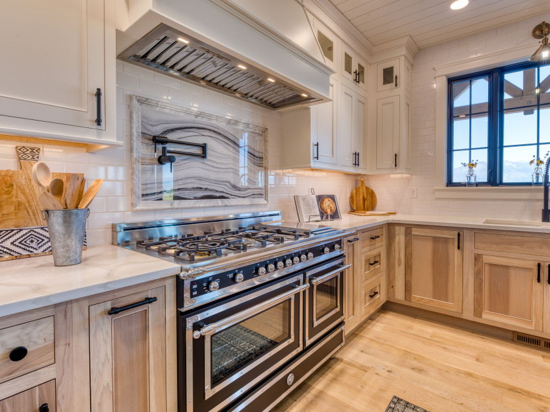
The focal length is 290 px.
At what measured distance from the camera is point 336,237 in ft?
6.64

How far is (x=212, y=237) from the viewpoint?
1.74 m

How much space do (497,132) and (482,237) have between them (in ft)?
4.14

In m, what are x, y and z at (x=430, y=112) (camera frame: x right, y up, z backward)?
(1.77, 1.06, -3.20)

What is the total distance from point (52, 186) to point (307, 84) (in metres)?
1.56

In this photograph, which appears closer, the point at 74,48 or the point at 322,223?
the point at 74,48

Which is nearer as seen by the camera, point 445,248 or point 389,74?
point 445,248

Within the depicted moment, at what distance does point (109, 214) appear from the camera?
1.57 meters

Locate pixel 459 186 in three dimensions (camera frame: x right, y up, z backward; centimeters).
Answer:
(203, 22, -308)

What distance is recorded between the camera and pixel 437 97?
3.16 m

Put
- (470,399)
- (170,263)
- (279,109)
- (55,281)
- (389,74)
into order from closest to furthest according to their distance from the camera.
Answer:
(55,281) < (170,263) < (470,399) < (279,109) < (389,74)

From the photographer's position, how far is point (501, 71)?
9.39 feet

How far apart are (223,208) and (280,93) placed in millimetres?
948

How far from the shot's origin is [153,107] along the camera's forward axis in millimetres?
1717

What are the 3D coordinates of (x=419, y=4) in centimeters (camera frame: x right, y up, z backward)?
(126, 176, -245)

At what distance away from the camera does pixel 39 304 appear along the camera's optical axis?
809 millimetres

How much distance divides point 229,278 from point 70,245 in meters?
0.61

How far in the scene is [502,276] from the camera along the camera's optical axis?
2285 mm

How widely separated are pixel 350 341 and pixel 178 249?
1.73 meters

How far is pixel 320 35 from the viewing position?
2.50 metres

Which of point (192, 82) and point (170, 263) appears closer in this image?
point (170, 263)

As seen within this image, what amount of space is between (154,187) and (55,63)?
2.48 feet

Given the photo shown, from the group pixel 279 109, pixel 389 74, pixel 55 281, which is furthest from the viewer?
pixel 389 74
